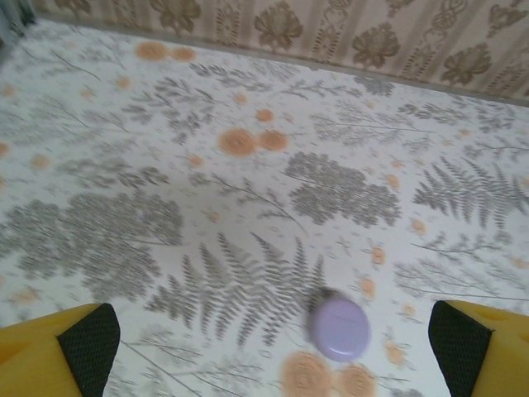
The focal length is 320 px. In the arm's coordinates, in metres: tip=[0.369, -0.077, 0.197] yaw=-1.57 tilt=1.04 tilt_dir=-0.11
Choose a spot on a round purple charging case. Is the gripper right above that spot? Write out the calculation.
Round purple charging case: at (339, 324)
Going straight down, the gripper lands at: (231, 372)
Offset right in the picture ≈ 0.081 m
Offset up in the picture ≈ 0.032 m
Picture right, in the arm's axes = (cos(yaw), sin(yaw)) = (cos(-1.57), sin(-1.57)) = (0.001, -1.000)
Picture up, in the arm's axes = (-sin(yaw), cos(yaw)) = (1.000, 0.001)
Move = offset right × picture right + offset up × picture up = 0.081 × (0.001, -1.000) + 0.032 × (1.000, 0.001) = (0.032, -0.081) m
Target = tip + move = (0.369, -0.077) + (0.032, -0.081) = (0.401, -0.158) m
Length of the move = √(0.032² + (-0.081)²) = 0.087 m
Lined up (within 0.02 m)? 0.087 ≥ 0.02, so no
